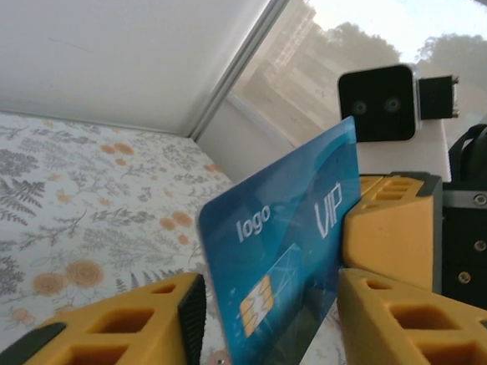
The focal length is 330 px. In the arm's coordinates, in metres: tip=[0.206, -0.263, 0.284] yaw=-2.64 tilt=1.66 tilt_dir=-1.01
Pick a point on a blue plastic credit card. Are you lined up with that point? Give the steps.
Blue plastic credit card: pixel (279, 248)
Going straight down, the gripper lands at: (270, 287)
Offset right in the image ≈ -0.006 m, ignoring height (the point only appears right of the landing spot because of the viewpoint)
Offset up in the image ≈ -0.006 m, ignoring height (the point only appears above the landing spot because of the viewpoint)
Image right, in the arm's axes = (cos(yaw), sin(yaw)) = (cos(-2.64), sin(-2.64)) = (-0.877, -0.481)
Image up, in the arm's axes = (-sin(yaw), cos(yaw)) = (0.481, -0.877)
Move = offset right × image right + offset up × image up = -0.006 × (-0.877, -0.481) + (-0.006) × (0.481, -0.877) = (0.002, 0.008) m
Target = tip + move = (0.206, -0.263) + (0.002, 0.008) = (0.208, -0.255) m
Length of the move = √(0.002² + 0.008²) = 0.008 m
Lined up (within 0.02 m)? 0.008 < 0.02, so yes
